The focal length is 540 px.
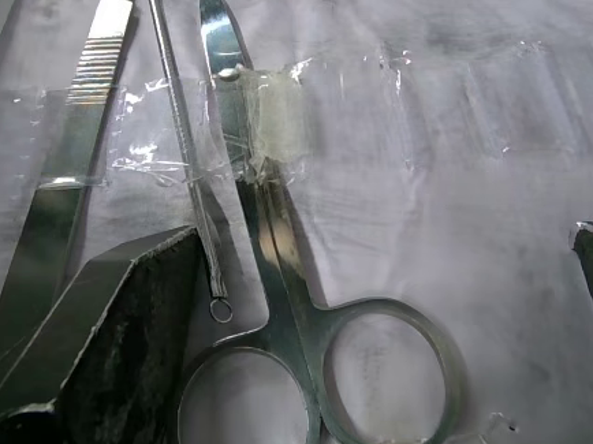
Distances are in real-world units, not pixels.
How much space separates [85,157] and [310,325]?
58 millimetres

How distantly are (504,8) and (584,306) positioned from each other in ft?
0.27

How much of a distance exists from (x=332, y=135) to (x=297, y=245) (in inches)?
1.07

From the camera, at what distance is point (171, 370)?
8.6cm

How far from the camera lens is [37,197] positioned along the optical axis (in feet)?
0.33

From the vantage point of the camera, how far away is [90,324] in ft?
0.21

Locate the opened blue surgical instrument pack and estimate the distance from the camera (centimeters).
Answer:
(514, 161), 11.0 centimeters

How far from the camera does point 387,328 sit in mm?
95

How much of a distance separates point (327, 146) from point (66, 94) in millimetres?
59

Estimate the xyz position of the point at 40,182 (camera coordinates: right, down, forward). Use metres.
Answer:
(-0.048, -0.008, 0.105)

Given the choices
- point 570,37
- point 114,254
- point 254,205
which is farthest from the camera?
point 570,37

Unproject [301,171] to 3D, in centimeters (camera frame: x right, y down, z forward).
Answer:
(0.1, -1.0, 10.9)

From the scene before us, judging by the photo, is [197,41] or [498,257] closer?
[498,257]

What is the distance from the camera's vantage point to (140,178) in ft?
0.36

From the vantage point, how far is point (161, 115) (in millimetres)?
118

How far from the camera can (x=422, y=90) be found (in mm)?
119

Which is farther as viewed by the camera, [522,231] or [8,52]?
[8,52]

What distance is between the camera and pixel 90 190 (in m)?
0.11
